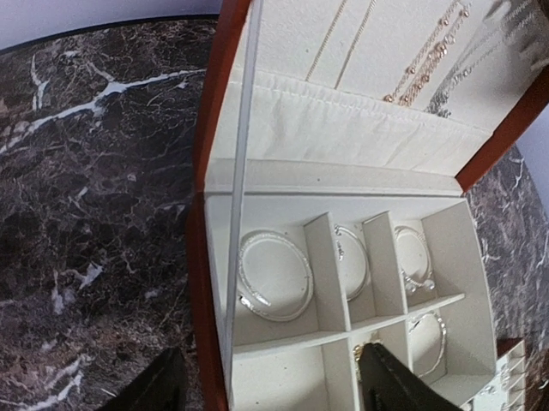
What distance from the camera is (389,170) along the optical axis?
7.60 inches

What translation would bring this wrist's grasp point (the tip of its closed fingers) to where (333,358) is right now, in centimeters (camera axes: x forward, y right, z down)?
(8.4, 4.2, 4.8)

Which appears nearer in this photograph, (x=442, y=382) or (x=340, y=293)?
(x=340, y=293)

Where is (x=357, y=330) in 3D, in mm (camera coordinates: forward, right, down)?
(169, 57, 78)

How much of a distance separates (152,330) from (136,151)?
125mm

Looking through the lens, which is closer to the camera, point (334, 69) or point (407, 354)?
point (334, 69)

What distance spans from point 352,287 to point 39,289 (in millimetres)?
223

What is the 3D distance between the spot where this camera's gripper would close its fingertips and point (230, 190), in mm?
84

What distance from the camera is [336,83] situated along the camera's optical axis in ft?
0.419

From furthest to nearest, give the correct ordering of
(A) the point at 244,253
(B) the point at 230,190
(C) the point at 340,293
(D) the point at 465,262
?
(D) the point at 465,262 → (A) the point at 244,253 → (C) the point at 340,293 → (B) the point at 230,190

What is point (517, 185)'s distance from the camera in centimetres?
42.6

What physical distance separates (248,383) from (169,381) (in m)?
0.120

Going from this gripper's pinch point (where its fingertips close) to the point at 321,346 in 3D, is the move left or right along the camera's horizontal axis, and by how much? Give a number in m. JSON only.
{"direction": "right", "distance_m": 0.036}

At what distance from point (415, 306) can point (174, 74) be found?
0.950ft

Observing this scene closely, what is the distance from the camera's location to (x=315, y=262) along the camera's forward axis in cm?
20.2

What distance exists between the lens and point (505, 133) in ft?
0.591

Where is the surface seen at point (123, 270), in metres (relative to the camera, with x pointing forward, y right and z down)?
(0.168, -0.091, 0.040)

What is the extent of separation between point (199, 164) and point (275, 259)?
9.3cm

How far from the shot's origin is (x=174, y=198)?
0.644 feet

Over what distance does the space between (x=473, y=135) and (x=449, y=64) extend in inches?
3.41

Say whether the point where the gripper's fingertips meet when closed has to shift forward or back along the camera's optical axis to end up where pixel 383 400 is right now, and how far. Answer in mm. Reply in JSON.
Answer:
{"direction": "back", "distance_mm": 31}

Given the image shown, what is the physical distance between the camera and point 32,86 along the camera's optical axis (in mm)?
179

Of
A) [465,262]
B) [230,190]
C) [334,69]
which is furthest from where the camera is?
[465,262]

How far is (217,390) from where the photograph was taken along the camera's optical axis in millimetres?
118

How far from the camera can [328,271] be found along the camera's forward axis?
188mm

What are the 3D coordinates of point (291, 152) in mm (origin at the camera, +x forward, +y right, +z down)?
(159, 13, -29)

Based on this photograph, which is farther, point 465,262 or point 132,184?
point 465,262
